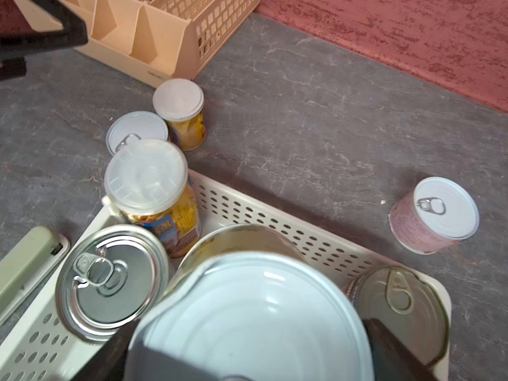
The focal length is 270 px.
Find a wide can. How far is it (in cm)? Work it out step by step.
Position in the image: (245, 348)
Edges: (131, 341), (368, 341)
Apparent size = 368 - 131 = 237 px
Physical size ≈ 6.9 cm
Distance = focal length × physical size / apparent size = 270 × 6.9 / 237 = 7.9 cm
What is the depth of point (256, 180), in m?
0.40
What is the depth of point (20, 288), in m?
0.29
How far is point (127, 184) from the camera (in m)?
0.22
